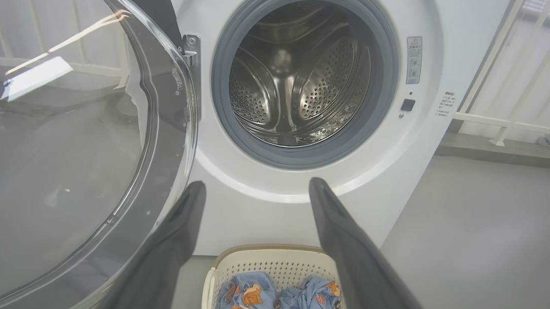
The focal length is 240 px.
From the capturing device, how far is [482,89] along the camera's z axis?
1282 mm

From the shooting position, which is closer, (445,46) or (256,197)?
(445,46)

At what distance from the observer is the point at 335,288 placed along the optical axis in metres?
0.508

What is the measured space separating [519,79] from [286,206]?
1.471 metres

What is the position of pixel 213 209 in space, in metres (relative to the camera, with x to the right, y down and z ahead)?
(-0.133, 0.117, 0.528)

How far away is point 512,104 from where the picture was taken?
4.259 ft

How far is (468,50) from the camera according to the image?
0.402 meters

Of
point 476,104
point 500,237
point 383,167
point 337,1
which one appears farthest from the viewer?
point 476,104

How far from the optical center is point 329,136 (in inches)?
20.32

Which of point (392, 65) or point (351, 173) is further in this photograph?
point (351, 173)

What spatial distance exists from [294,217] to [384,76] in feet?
1.135

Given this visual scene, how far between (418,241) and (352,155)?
0.500 metres

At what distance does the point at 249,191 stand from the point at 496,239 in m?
0.917

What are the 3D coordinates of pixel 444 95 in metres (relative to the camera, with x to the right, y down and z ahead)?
(0.301, -0.105, 0.441)

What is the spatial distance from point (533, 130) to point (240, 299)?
1786 millimetres

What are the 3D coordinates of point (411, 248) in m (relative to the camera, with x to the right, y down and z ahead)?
(0.416, 0.287, 0.779)

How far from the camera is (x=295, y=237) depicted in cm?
61.1

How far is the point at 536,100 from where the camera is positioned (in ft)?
4.165

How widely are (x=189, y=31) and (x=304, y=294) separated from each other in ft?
1.692

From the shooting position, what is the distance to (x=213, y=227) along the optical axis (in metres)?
0.563

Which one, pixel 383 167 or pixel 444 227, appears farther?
pixel 444 227

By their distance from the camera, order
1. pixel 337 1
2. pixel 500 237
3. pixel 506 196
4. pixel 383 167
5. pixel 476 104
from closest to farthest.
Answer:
pixel 337 1 → pixel 383 167 → pixel 500 237 → pixel 506 196 → pixel 476 104

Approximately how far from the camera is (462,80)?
430mm
